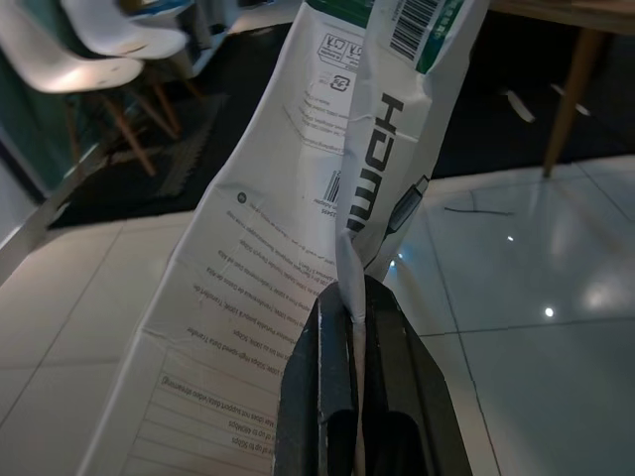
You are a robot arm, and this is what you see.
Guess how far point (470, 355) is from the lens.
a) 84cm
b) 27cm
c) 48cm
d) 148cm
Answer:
a)
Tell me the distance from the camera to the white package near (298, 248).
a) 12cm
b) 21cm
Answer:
a)
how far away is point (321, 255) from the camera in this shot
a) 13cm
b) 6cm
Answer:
a)
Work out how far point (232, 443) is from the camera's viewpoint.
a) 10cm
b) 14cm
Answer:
a)
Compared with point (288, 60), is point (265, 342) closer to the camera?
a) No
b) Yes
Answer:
b)
